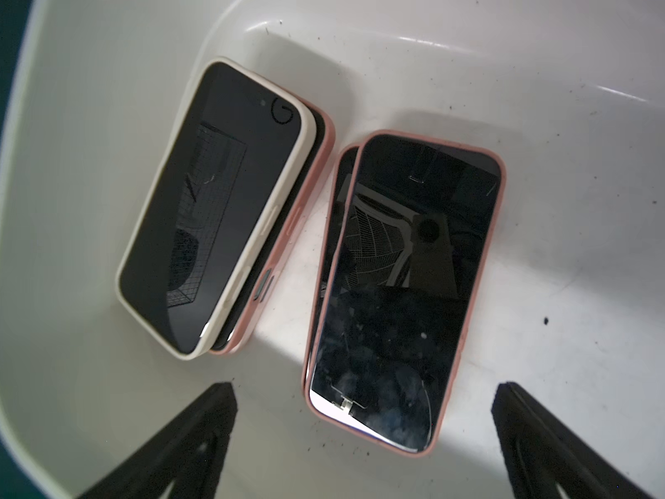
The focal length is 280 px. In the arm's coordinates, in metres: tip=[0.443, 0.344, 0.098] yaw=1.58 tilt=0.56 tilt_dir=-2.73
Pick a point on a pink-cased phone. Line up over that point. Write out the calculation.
Pink-cased phone: pixel (492, 154)
Spot straight below the gripper: (379, 358)
Offset right in the image ~ 0.051 m
Offset up in the image ~ 0.090 m
Image right, in the arm's axes = (cos(yaw), sin(yaw)) = (cos(1.58), sin(1.58)) = (-0.009, 1.000)
Image up, in the arm's axes = (-sin(yaw), cos(yaw)) = (-1.000, -0.009)
Move = offset right * image right + offset up * image up = 0.051 * (-0.009, 1.000) + 0.090 * (-1.000, -0.009) = (-0.090, 0.050) m
Goal = tip + move = (0.443, 0.344) + (-0.090, 0.050) = (0.353, 0.394) m
Length of the move = sqrt((-0.090)**2 + 0.050**2) = 0.103 m
Lined up to begin with (within 0.02 m)? 0.103 >= 0.02, so no
